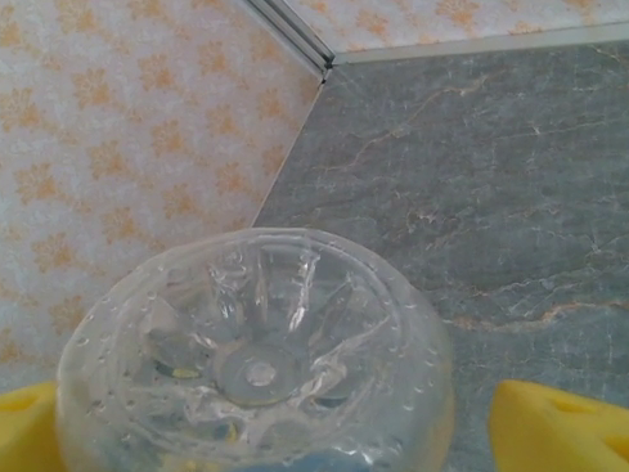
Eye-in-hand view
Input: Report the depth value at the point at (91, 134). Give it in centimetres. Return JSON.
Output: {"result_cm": 65.2}
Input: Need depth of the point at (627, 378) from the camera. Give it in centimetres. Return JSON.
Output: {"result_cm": 37.8}
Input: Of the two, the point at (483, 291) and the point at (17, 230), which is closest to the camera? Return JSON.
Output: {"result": "point at (483, 291)"}
